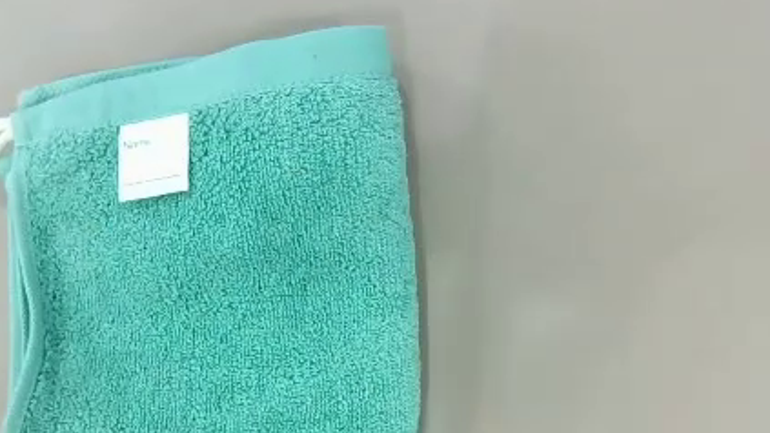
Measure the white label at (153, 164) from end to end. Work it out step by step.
Actual span: about 3.1 cm
Edge pixels: (153, 120), (153, 197)
Span in pixels = 197 - 120 = 77 px
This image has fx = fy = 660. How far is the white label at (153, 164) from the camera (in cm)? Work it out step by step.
Depth = focal length * actual span / span in pixels = 660 * 3.1 / 77 = 26.6 cm
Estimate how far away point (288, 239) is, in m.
0.246
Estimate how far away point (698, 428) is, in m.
0.234
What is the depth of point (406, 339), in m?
0.244
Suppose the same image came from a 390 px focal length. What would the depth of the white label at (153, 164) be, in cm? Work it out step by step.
Depth = focal length * actual span / span in pixels = 390 * 3.1 / 77 = 15.7 cm
